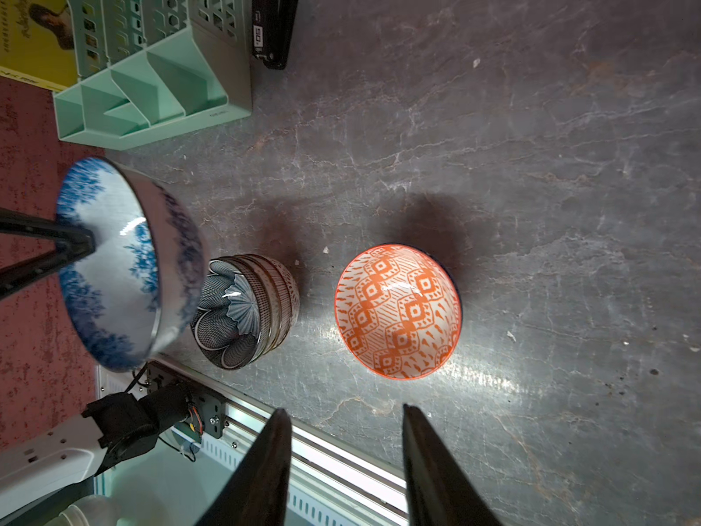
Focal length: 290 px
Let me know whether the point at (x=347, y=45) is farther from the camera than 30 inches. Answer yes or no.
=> no
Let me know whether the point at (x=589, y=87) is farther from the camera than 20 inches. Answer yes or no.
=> no
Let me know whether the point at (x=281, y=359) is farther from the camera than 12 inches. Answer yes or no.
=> yes
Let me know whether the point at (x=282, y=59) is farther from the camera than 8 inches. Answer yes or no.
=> yes
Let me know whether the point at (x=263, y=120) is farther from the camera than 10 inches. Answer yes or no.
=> yes
